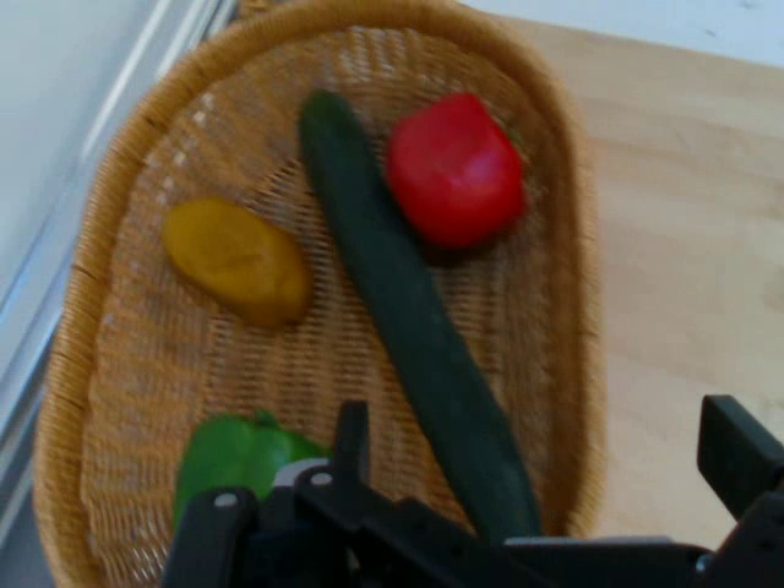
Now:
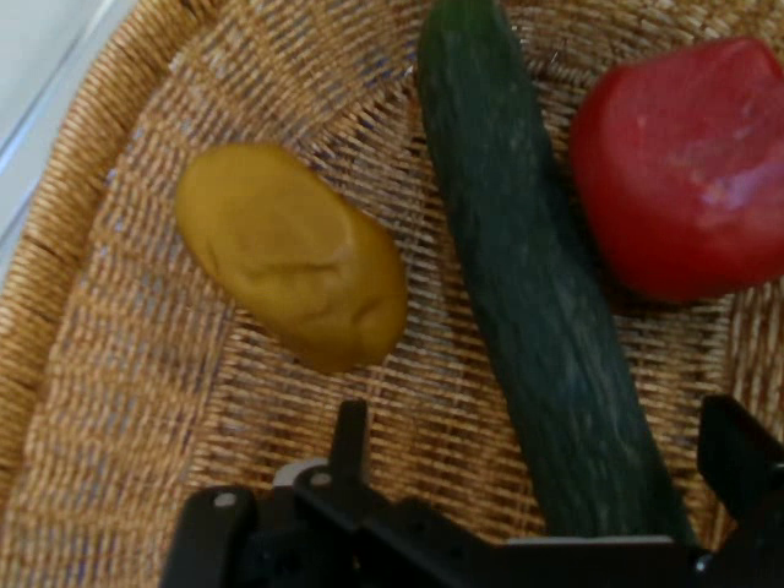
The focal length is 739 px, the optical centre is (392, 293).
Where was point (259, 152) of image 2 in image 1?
[209, 203]
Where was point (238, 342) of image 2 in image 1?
[213, 329]
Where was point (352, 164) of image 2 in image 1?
[270, 208]
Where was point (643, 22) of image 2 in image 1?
[431, 95]
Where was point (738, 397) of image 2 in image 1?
[513, 298]
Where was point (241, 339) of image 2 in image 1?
[215, 327]
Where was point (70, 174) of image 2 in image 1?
[96, 229]
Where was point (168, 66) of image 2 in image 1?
[145, 161]
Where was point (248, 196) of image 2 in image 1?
[204, 226]
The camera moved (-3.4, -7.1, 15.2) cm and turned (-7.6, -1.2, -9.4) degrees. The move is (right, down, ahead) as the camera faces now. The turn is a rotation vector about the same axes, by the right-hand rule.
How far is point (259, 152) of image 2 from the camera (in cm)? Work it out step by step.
Same point in image 1: (209, 203)
Lens distortion: small
With the camera's turn undone = (209, 203) rotated by (7.6, 1.2, 9.4) degrees = (246, 74)
Disparity in y = 74 - 152 = -78 px
Pixels from centre = 74 - 293 = -219 px
Depth = (focal length * move down - pixels from centre * move ahead) / disparity = (739 * (-7.1) - (-219) * 15.2) / (-78) = (-5246.9 - (-3328.8)) / (-78) = -1918.1 / (-78) = 24.6 cm
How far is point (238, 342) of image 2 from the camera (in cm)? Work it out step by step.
Same point in image 1: (213, 329)
Lens distortion: small
With the camera's turn undone = (213, 329) rotated by (7.6, 1.2, 9.4) degrees = (233, 203)
Disparity in y = 203 - 342 = -139 px
Pixels from centre = 203 - 293 = -90 px
Depth = (focal length * move down - pixels from centre * move ahead) / disparity = (739 * (-7.1) - (-90) * 15.2) / (-139) = (-5246.9 - (-1368)) / (-139) = -3878.9 / (-139) = 27.9 cm
